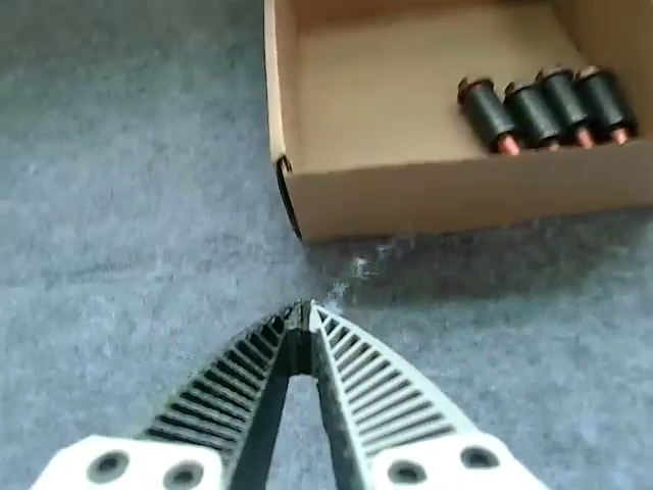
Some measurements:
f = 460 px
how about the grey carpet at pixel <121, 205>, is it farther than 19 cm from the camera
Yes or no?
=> Yes.
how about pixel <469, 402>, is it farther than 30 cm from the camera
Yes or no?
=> No.
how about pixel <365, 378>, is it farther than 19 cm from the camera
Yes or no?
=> No.
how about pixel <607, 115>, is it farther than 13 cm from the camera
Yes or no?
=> Yes.
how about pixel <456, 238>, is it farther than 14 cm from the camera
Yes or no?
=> Yes.
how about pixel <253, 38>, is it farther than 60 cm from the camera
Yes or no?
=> No.
